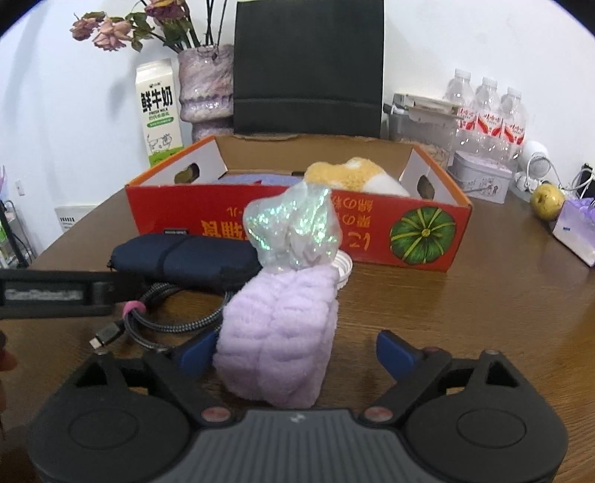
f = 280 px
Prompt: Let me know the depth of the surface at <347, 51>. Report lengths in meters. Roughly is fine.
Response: About 0.32 meters.

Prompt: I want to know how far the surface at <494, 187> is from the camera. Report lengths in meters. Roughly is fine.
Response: Approximately 0.38 meters.

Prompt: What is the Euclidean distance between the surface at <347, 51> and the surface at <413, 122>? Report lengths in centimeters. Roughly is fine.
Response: Around 15 centimeters, point to point.

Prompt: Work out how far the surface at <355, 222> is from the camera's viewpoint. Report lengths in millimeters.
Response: Roughly 219 millimeters.

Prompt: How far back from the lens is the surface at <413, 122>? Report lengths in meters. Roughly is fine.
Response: I'd say 0.36 meters.

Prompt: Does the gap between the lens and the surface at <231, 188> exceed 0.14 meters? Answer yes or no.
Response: yes

